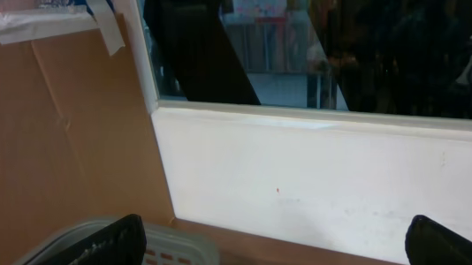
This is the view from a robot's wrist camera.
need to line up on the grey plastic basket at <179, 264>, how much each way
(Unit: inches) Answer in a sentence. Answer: For the TCP to aim directly at the grey plastic basket at <179, 264>, the required in-plane correction is 6.0 in left and 13.2 in down.
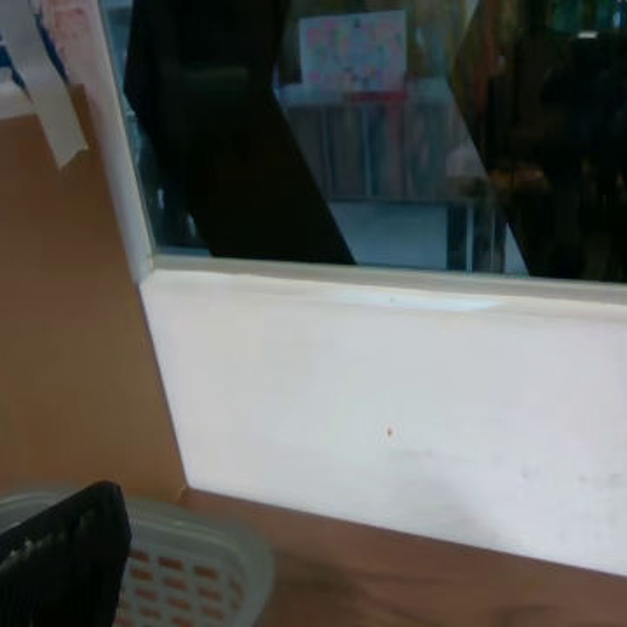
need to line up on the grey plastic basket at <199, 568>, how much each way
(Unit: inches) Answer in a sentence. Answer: For the TCP to aim directly at the grey plastic basket at <199, 568>, the required in-plane correction is 5.9 in left and 12.6 in down.
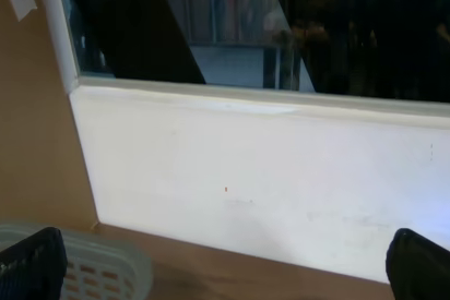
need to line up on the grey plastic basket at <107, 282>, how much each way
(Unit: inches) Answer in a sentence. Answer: For the TCP to aim directly at the grey plastic basket at <107, 282>, the required in-plane correction is 6.0 in left and 12.8 in down.
